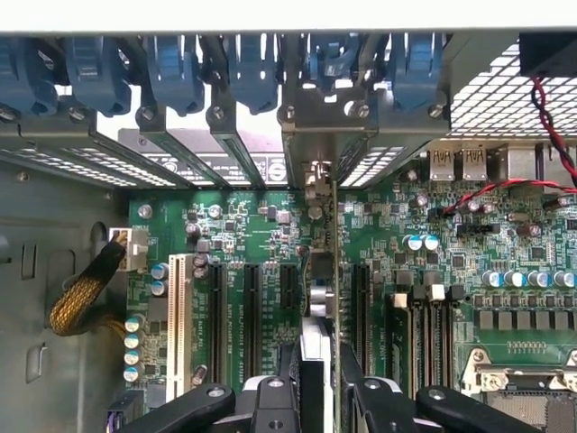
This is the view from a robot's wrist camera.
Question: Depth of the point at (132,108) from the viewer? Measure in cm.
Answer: 10.1 centimeters.

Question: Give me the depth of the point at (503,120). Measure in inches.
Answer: 5.9 inches.

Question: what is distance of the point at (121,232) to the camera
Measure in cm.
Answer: 18.6 centimeters.

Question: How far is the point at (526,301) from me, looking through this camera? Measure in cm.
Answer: 20.2 centimeters.

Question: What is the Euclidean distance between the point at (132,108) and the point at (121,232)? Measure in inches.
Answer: 4.1 inches.

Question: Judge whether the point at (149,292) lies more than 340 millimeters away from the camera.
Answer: No.

